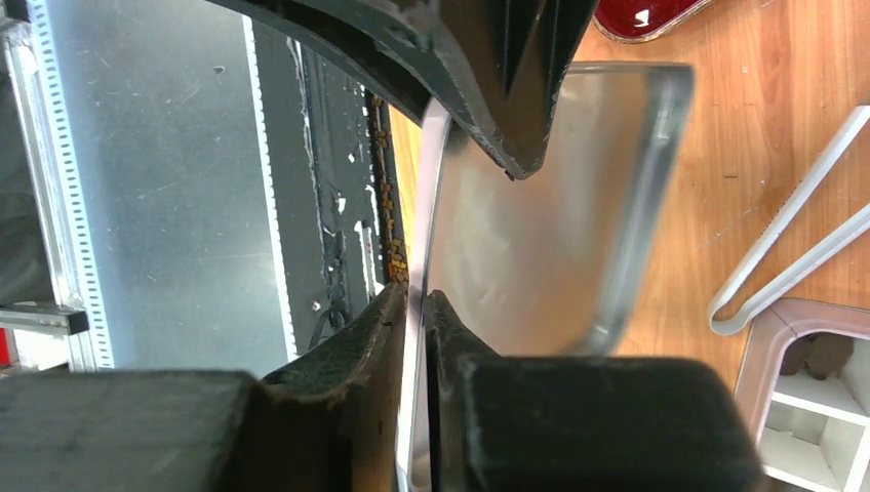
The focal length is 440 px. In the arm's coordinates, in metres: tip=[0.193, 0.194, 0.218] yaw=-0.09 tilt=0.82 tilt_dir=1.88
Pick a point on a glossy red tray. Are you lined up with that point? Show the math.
Glossy red tray: at (632, 21)
Going straight down, the gripper lands at: (530, 232)
Error right in the image ≈ 0.065 m
Error up in the image ≈ 0.140 m
Image right, in the arm's axes = (cos(yaw), sin(yaw)) = (cos(-0.09), sin(-0.09)) = (0.996, -0.090)
Image up, in the arm's axes = (-sin(yaw), cos(yaw)) = (0.090, 0.996)
Move = error right × image right + error up × image up = 0.065 × (0.996, -0.090) + 0.140 × (0.090, 0.996) = (0.077, 0.134) m
New position = tip + move = (0.193, 0.194) + (0.077, 0.134) = (0.270, 0.328) m
Length of the move = √(0.077² + 0.134²) = 0.155 m
Lined up (within 0.02 m)? 0.155 ≥ 0.02, so no
